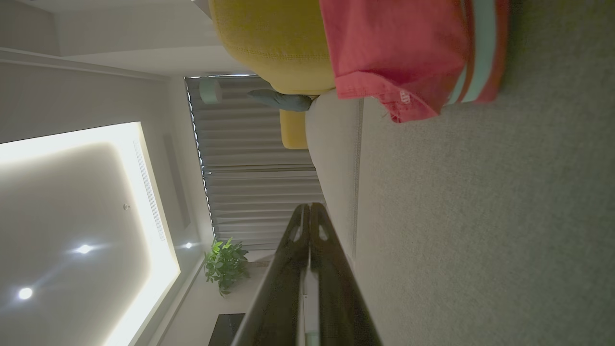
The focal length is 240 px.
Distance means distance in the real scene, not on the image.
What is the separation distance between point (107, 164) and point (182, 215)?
5.541ft

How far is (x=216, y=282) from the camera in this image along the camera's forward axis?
3670 millimetres

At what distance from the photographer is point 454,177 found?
168 millimetres

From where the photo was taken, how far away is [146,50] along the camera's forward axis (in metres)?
1.621

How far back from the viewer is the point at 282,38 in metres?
0.478

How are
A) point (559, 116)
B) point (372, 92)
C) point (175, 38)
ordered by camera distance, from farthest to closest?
1. point (175, 38)
2. point (372, 92)
3. point (559, 116)

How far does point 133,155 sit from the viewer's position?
2716mm

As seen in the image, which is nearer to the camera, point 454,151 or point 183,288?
point 454,151

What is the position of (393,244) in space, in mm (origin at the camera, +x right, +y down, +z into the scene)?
(99, 61, 273)

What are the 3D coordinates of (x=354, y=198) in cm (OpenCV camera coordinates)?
(13.1, 1.7, 66.8)

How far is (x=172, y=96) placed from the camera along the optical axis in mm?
3484

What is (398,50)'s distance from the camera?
0.128 m

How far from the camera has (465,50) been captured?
0.345 ft

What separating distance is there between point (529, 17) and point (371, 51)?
79 mm

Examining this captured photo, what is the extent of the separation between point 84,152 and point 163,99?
1.619 m

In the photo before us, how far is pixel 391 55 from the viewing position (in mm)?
133

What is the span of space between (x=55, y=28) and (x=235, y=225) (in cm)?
333.5

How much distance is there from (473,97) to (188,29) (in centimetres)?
200.9

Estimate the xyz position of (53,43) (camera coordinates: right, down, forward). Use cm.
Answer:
(-176.2, -102.9, 151.6)

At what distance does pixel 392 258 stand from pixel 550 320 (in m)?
0.167

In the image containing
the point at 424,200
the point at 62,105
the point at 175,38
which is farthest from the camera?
the point at 62,105

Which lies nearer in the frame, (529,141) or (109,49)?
(529,141)

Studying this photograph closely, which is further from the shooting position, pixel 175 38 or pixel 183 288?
pixel 183 288
